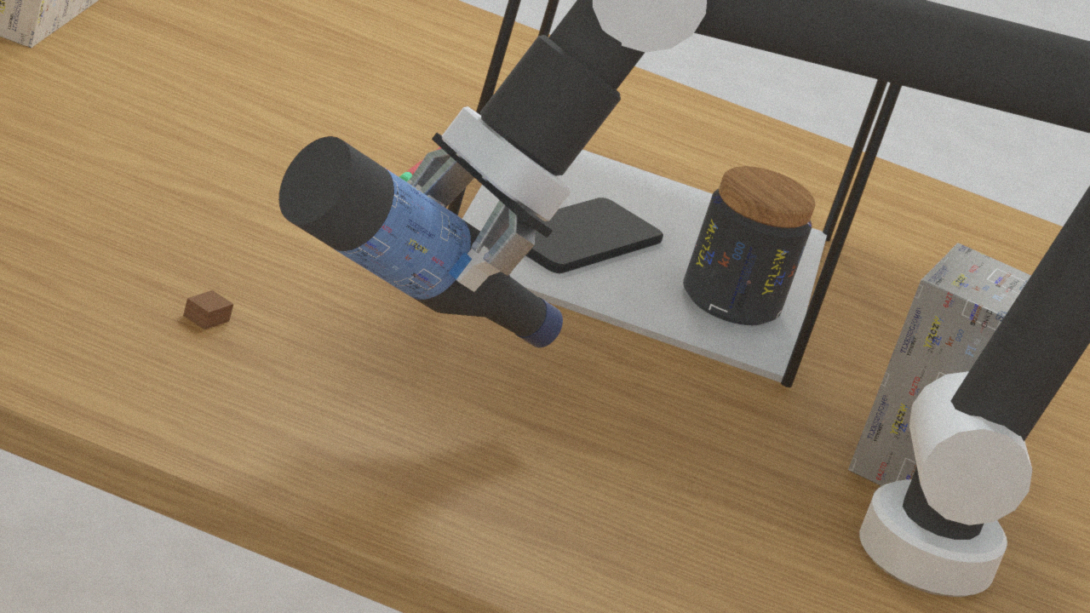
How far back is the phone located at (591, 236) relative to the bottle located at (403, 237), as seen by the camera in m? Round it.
Approximately 0.4 m.
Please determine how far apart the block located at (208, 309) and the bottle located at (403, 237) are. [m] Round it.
Approximately 0.2 m.
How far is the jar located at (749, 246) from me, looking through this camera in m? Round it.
Approximately 2.1 m.
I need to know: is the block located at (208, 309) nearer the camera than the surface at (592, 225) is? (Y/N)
Y.
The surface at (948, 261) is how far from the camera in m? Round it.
Approximately 1.9 m.
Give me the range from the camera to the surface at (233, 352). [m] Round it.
Approximately 1.9 m.
